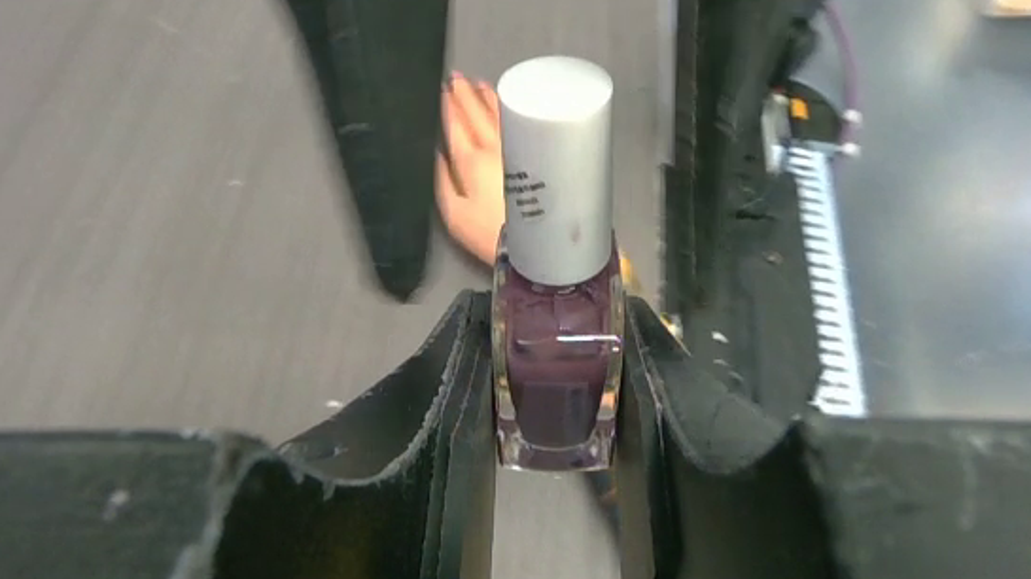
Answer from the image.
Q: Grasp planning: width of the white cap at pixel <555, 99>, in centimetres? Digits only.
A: 1.4
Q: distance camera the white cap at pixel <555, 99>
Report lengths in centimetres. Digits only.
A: 9.5
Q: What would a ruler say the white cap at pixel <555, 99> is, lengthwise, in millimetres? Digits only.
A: 32
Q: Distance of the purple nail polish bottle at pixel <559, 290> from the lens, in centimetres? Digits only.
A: 11.0
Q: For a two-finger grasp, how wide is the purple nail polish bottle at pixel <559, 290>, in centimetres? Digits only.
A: 1.9
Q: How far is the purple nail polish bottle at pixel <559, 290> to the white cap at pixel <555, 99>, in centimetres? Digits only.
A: 3.0
